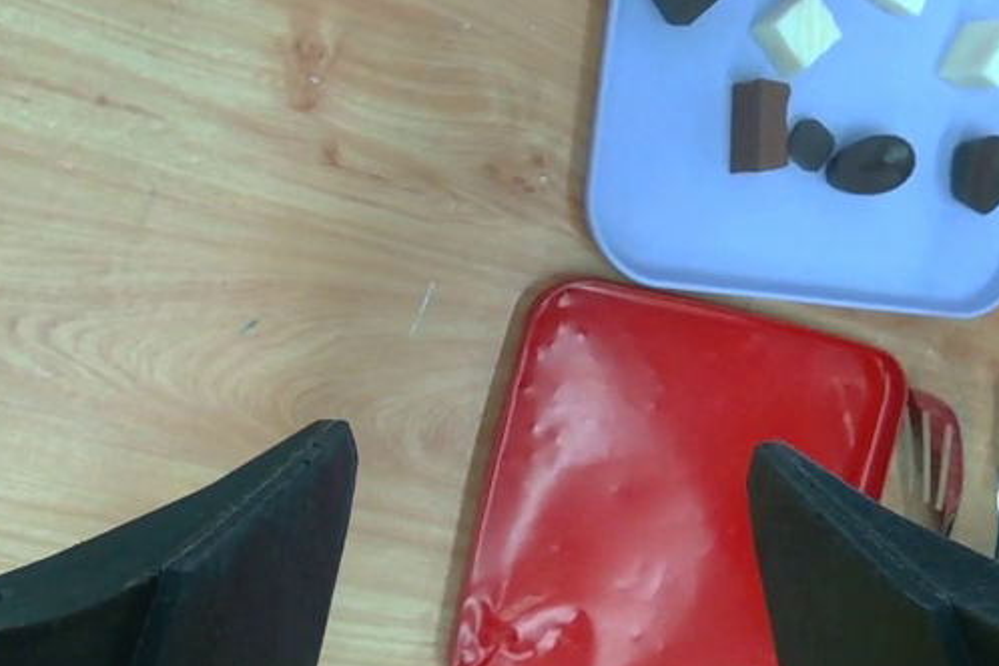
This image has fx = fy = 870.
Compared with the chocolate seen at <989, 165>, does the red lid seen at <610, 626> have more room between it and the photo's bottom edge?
No

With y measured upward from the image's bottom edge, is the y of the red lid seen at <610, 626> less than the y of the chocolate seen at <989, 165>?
Yes

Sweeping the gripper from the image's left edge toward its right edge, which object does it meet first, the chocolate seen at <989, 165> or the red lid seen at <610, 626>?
The red lid

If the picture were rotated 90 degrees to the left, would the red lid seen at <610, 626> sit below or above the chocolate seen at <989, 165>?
Below

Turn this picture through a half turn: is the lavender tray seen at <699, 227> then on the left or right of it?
Left

